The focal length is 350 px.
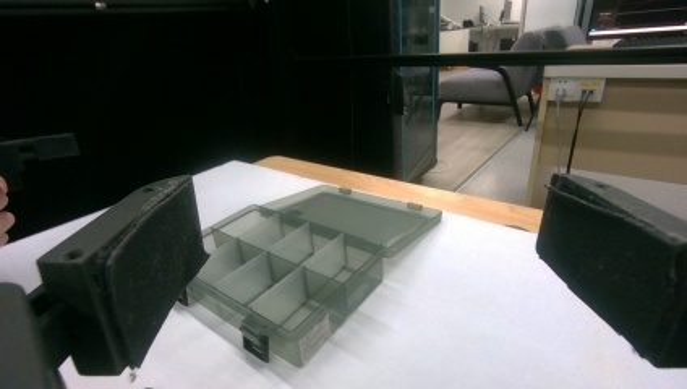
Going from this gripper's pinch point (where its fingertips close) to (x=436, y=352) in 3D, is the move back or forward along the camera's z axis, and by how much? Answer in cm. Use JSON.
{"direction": "forward", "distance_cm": 16.1}

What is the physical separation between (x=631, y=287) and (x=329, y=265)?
303 millimetres

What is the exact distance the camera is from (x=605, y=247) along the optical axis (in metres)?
0.068

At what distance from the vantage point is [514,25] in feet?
10.356

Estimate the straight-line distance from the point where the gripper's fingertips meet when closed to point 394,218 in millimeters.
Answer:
349

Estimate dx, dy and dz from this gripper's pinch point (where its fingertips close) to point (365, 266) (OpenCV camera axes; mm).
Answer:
(11, 58, 202)

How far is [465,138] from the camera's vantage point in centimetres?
298.1

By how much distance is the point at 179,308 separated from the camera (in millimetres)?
342

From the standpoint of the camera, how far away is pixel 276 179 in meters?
0.644

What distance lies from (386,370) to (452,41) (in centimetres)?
311.4

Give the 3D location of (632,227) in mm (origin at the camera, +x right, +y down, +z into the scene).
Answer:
(52, 6, 63)

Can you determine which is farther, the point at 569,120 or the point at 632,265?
the point at 569,120

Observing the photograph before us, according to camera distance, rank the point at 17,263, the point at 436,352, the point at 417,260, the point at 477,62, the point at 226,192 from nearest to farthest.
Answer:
the point at 436,352, the point at 417,260, the point at 17,263, the point at 226,192, the point at 477,62

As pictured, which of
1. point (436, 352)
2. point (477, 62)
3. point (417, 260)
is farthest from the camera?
point (477, 62)

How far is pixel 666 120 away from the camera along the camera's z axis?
1.149 meters

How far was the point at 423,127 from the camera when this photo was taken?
81.44 inches

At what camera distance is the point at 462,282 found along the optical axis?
341 mm

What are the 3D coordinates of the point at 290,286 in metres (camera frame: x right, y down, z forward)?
(-0.046, 0.081, 0.312)

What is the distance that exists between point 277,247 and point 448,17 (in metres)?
3.798

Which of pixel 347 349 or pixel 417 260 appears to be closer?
pixel 347 349

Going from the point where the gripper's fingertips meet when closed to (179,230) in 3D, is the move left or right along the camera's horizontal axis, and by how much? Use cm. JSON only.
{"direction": "left", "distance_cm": 4.5}

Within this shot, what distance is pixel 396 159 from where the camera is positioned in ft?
5.547

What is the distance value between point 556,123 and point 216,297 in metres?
1.467

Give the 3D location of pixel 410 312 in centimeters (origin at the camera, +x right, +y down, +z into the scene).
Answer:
(6.1, 10.5, 31.4)

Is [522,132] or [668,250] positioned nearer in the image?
[668,250]

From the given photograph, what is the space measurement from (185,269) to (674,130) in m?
1.564

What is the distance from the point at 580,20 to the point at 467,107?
8.495ft
